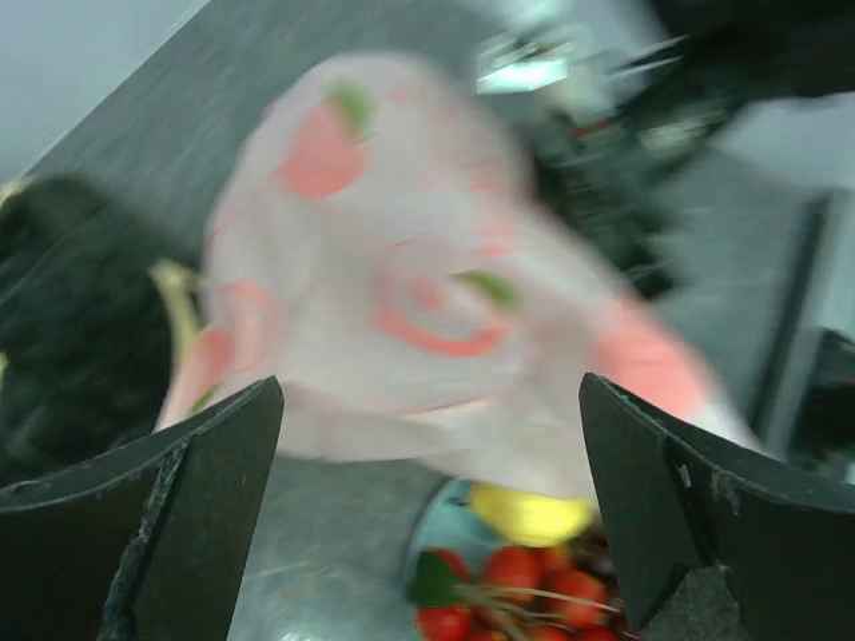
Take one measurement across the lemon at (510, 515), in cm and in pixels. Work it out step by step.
Actual size ~ 8.7 cm
Opposite edges: (470, 509), (584, 528)
Apparent size = sqrt((584 - 470)**2 + (528 - 509)**2) = 116 px
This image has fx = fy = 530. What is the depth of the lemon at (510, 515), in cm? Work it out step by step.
Depth = focal length * actual size / apparent size = 530 * 8.7 / 116 = 39.8 cm
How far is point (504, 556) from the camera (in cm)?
38.6
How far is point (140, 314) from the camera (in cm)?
37.1
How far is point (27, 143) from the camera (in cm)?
45.4
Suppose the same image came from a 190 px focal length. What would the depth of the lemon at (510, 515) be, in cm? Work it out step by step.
Depth = focal length * actual size / apparent size = 190 * 8.7 / 116 = 14.2 cm
